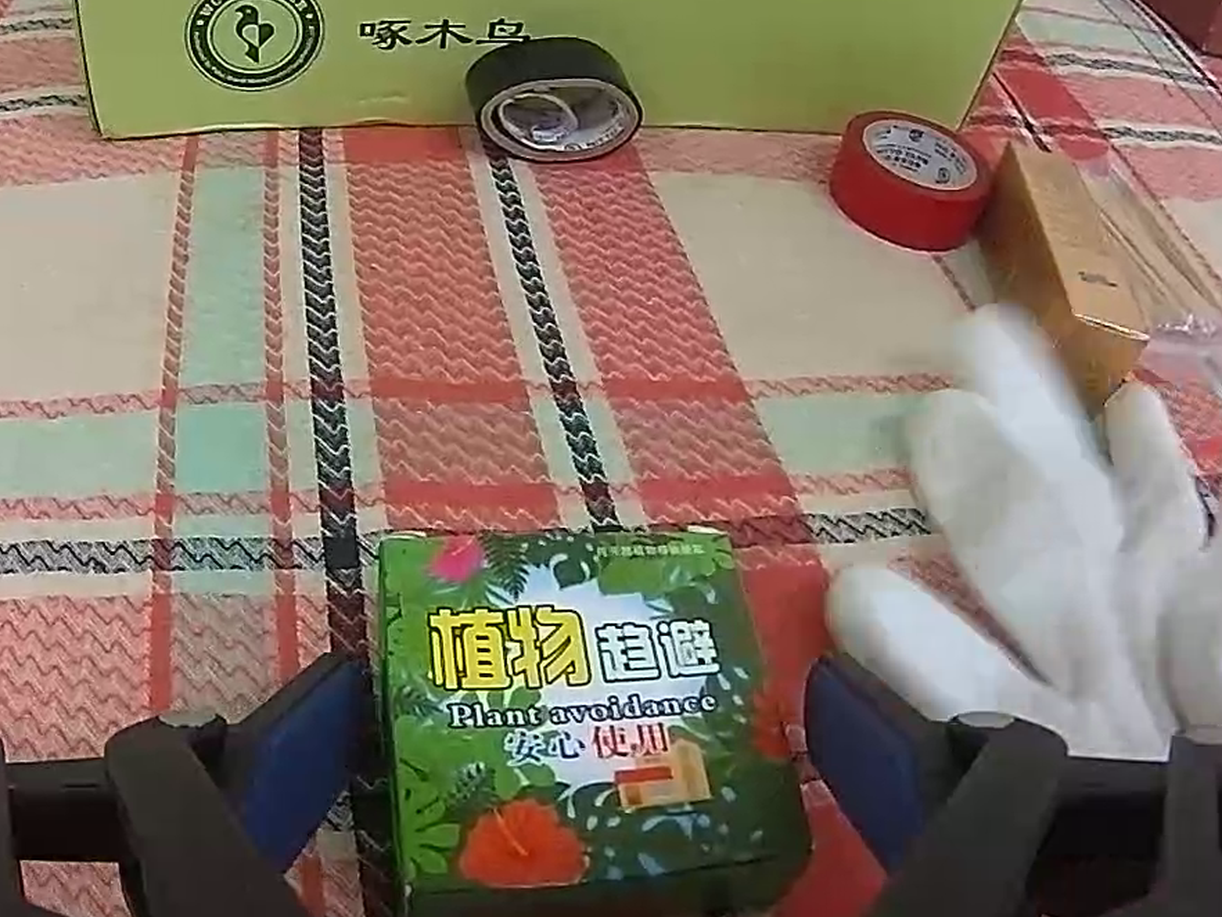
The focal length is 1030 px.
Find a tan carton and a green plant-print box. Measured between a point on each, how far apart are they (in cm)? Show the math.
Tan carton: at (1071, 268), depth ≈ 23.8 cm
Green plant-print box: at (586, 725), depth ≈ 13.6 cm
Gap across the image ≈ 14.7 cm
Depth gap = 23.8 - 13.6 = 10.2 cm
Distance = sqrt(gap across the image^2 + depth gap^2) = sqrt(14.7^2 + 10.2^2) = 17.9 cm
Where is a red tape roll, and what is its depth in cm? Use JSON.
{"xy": [912, 177], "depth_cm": 27.5}
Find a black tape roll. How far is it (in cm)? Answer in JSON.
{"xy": [554, 101], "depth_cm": 26.6}
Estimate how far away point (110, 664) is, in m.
0.160
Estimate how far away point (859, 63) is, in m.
0.294
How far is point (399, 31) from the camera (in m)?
0.254
